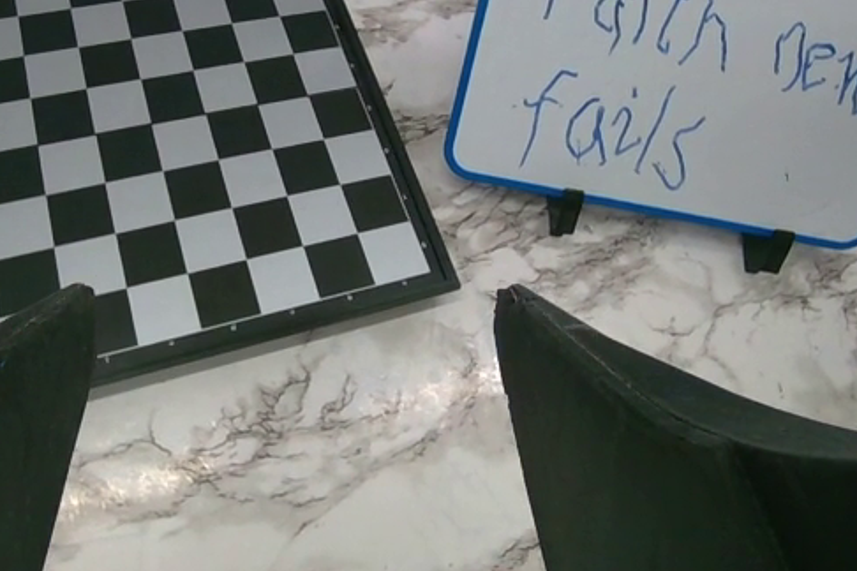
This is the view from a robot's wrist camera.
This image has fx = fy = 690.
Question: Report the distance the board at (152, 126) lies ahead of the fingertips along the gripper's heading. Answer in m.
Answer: 0.250 metres

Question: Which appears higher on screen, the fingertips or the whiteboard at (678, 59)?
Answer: the whiteboard at (678, 59)

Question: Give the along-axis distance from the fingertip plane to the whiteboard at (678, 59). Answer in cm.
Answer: 27.1 centimetres

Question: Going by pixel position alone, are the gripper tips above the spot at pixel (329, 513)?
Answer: yes

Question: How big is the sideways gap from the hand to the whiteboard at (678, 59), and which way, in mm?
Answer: right 228 millimetres

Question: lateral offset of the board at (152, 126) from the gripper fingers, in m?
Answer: left 0.107 metres

